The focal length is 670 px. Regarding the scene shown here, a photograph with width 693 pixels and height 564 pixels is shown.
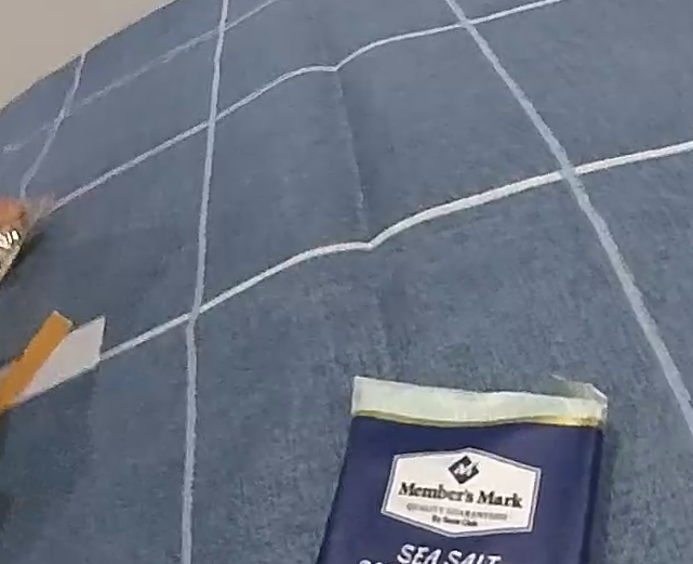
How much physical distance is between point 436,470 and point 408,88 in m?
0.178

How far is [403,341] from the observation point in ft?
0.562

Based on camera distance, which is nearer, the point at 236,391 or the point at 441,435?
the point at 441,435

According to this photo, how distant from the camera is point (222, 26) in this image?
39.7 centimetres

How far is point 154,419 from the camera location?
18.9 centimetres

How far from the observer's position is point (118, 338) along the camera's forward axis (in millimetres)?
223

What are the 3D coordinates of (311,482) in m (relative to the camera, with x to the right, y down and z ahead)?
(-0.009, 0.047, 0.153)

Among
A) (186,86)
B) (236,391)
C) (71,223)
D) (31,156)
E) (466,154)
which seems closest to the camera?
(236,391)

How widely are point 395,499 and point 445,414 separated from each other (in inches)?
0.78

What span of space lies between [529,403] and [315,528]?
59 mm

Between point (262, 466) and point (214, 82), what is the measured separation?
235 millimetres

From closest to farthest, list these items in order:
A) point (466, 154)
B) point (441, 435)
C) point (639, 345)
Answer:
point (441, 435), point (639, 345), point (466, 154)

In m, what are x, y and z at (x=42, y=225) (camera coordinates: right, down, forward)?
(-0.155, -0.034, 0.315)

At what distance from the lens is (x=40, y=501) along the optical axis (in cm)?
18.8

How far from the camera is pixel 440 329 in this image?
0.555ft

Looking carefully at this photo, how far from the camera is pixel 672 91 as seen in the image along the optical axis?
7.89 inches

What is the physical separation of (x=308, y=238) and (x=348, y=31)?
15.0cm

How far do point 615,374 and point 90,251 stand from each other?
21.9cm

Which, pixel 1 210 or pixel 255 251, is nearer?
pixel 255 251

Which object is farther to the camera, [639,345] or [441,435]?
[639,345]

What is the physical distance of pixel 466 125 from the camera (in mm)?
225

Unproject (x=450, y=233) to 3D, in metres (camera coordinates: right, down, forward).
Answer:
(0.030, -0.014, 0.191)

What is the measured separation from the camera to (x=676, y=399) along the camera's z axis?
0.132 m
